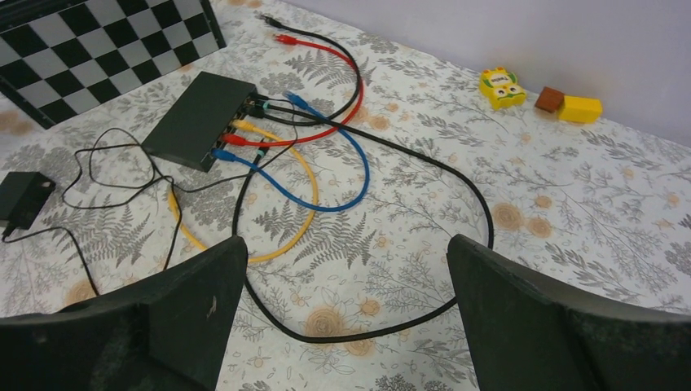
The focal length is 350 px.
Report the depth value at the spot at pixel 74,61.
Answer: 50.3 centimeters
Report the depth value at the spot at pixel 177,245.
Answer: 44.3 centimeters
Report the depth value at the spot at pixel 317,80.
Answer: 58.1 centimeters
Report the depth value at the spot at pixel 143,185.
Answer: 48.9 centimeters
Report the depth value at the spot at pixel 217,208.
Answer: 46.8 centimeters
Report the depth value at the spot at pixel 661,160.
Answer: 48.2 centimeters
